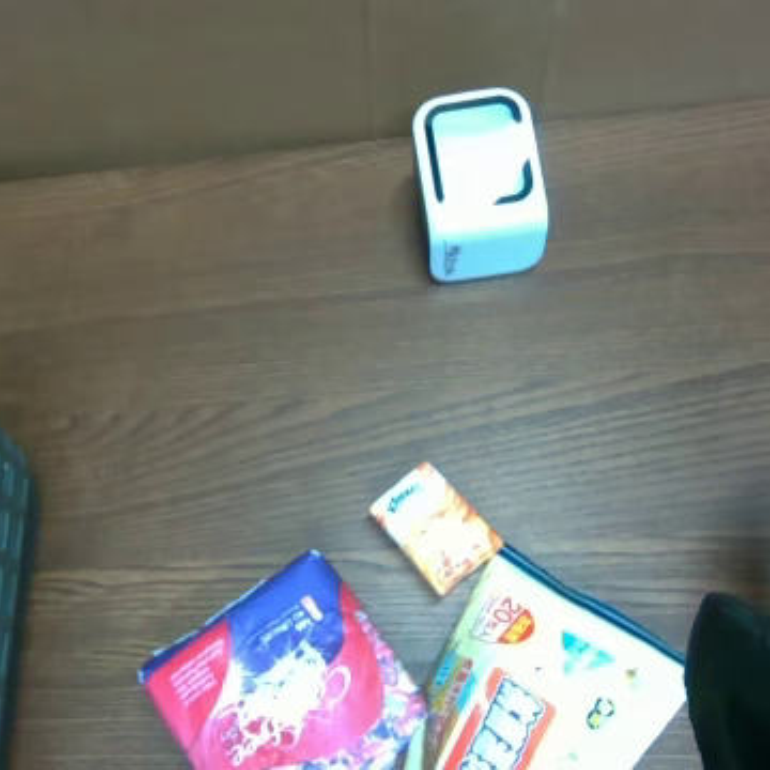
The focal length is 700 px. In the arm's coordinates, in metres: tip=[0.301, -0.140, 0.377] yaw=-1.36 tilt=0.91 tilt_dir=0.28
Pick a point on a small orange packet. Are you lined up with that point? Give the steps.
Small orange packet: at (424, 514)
Where the gripper would land if lowered straight down: (356, 702)
Offset right in the picture: about 0.046 m
Offset up in the picture: about 0.115 m
Picture right, in the arm's axes = (cos(yaw), sin(yaw)) = (cos(-1.36), sin(-1.36)) = (0.209, -0.978)
Picture up, in the arm's axes = (-sin(yaw), cos(yaw)) = (0.978, 0.209)
Move = offset right * picture right + offset up * picture up = 0.046 * (0.209, -0.978) + 0.115 * (0.978, 0.209) = (0.122, -0.021) m
New position = tip + move = (0.301, -0.140) + (0.122, -0.021) = (0.423, -0.161) m
Distance to move = sqrt(0.122^2 + (-0.021)^2) = 0.124 m
Lined up (within 0.02 m)? 0.124 >= 0.02, so no
